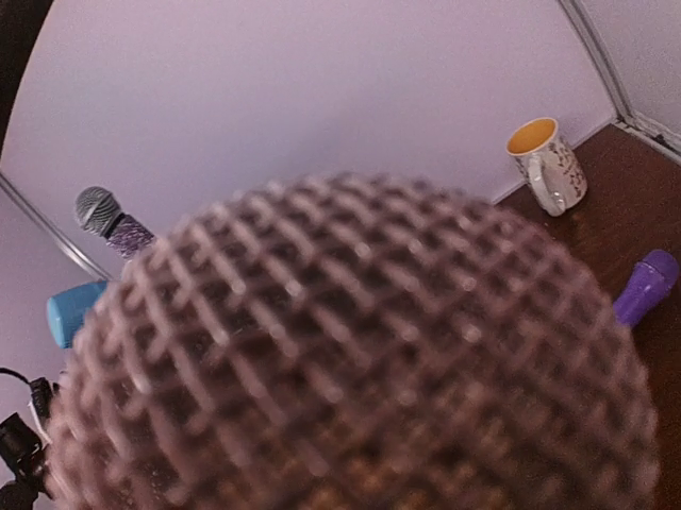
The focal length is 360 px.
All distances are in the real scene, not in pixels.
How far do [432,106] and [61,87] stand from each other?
0.781 m

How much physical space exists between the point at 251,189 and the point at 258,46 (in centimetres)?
27.8

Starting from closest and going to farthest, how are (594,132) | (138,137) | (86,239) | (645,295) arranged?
(645,295) < (594,132) < (138,137) < (86,239)

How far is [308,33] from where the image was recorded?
1.678 feet

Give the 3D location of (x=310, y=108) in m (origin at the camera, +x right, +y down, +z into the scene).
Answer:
(-0.061, -0.247, 0.587)

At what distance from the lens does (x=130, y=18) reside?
49.1cm

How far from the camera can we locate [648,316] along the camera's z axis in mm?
278

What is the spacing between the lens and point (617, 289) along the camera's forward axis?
327mm

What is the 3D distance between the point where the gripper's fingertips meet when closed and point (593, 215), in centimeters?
48.7

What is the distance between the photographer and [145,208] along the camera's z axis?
0.732 m

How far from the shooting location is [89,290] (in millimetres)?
209

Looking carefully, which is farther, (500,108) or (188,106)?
(188,106)

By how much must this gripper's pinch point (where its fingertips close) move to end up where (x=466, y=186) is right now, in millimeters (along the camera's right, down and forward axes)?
(224, -178, 549)

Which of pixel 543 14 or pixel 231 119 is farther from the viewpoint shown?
pixel 231 119

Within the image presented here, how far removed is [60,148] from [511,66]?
971 millimetres

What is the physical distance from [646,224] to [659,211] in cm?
2.7

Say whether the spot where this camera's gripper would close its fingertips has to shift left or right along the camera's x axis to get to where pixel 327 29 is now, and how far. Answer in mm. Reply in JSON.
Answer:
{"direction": "left", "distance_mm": 31}

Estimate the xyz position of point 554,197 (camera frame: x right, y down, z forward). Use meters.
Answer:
(0.294, -0.078, 0.446)

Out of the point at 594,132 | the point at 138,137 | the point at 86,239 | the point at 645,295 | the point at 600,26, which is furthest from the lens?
the point at 86,239

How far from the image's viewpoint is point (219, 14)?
0.494m

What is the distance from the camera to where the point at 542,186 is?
16.09 inches

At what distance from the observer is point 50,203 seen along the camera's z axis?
0.745 meters

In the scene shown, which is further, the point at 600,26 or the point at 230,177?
the point at 230,177

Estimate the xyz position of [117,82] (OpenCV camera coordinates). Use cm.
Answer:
(-45.4, -33.9, 56.4)

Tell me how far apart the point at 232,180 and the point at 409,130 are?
1.148ft

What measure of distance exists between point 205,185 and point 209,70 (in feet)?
0.768
